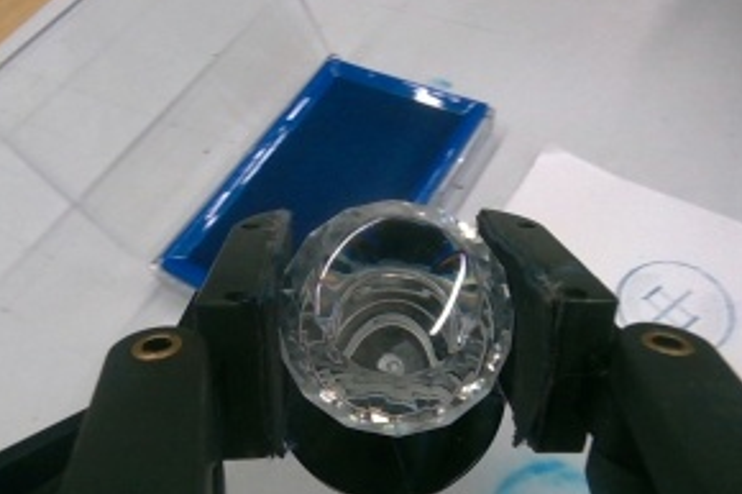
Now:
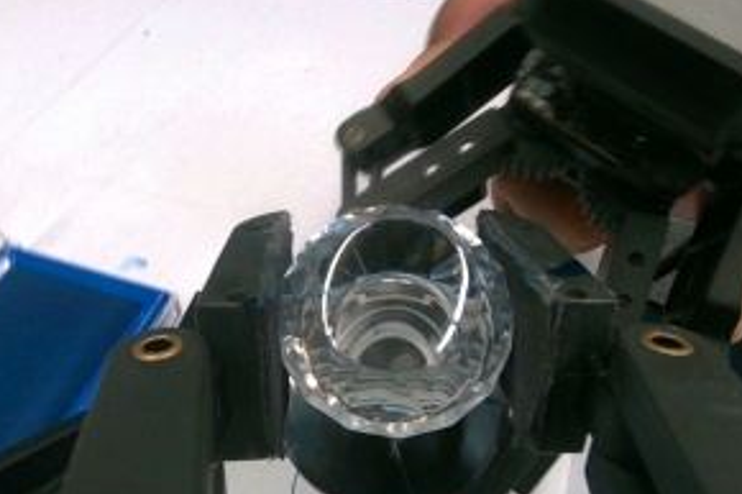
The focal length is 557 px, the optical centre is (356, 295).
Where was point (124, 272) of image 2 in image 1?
[436, 87]
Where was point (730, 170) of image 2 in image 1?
out of view
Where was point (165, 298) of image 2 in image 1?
[481, 110]
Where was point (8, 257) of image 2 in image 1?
[333, 68]
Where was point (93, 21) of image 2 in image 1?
out of view
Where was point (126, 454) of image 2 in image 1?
on the gripper
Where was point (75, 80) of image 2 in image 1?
out of view
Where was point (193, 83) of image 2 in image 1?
out of view
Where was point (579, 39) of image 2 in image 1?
out of view
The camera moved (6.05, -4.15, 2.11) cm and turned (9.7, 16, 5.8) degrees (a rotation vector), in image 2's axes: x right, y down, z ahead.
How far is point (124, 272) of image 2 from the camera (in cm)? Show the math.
Same point in image 1: (436, 87)
Lens distortion: small
With the camera's turn undone = (436, 87) rotated by (-9.7, -16, -5.8) degrees = (263, 190)
Disparity in x = 263 − 124 = 139 px
Pixels from centre = 263 − 356 = -93 px
Depth = (focal length × move right − pixels from centre × move ahead) / disparity = (557 × 6.05 − (-93) × 2.11) / 139 = (3369.85 − (-196.23)) / 139 = 3566.08 / 139 = 25.7 cm
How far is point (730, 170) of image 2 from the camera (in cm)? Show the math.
Same point in image 1: out of view, so can't triangulate
Depth by eye ≈ 12.9 cm
